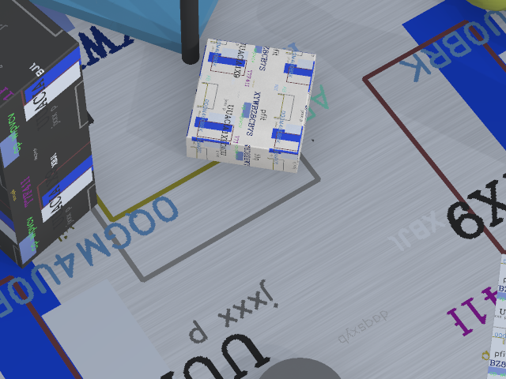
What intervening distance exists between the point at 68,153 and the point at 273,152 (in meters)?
0.15

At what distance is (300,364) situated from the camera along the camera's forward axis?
1.32 meters

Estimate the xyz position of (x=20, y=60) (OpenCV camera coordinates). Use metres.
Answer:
(-0.138, -0.077, 1.215)

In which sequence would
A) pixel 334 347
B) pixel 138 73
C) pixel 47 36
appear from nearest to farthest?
pixel 47 36 < pixel 334 347 < pixel 138 73

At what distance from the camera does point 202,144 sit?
1398mm

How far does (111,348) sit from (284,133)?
0.19 metres

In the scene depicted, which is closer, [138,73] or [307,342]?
[307,342]

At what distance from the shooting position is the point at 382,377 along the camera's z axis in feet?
4.39

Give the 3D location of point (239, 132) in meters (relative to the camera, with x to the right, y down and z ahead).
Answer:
(-0.009, -0.039, 1.396)

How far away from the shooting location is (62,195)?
4.419ft

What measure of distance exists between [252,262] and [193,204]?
0.06m

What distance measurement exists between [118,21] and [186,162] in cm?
11.9

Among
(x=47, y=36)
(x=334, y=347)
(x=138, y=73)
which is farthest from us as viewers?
(x=138, y=73)

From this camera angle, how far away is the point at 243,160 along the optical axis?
1.41m

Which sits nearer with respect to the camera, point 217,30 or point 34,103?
point 34,103

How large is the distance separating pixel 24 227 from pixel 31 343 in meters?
0.08

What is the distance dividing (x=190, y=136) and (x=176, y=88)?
0.209 feet

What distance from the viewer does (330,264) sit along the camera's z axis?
4.526ft

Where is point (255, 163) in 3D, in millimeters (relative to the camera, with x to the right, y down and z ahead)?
(2, -18, 1410)

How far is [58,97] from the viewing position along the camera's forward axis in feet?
4.10

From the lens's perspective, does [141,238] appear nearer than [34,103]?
No

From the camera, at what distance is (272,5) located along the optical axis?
1480 mm

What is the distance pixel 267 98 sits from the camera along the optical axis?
4.623 ft
